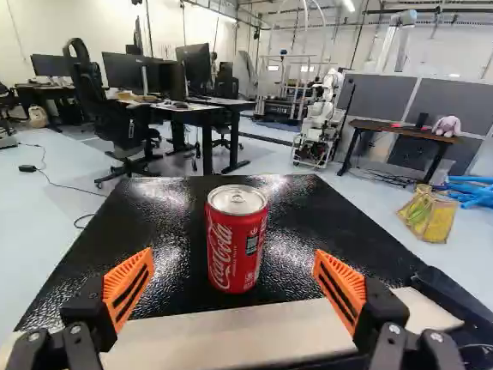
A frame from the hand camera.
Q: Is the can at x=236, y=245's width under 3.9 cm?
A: no
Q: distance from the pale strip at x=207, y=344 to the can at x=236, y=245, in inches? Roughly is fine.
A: 4 in
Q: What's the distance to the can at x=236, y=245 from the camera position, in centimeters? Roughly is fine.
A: 18 cm
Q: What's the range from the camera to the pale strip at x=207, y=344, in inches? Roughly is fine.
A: 7 in
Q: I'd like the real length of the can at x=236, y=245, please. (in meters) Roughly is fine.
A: 0.11 m
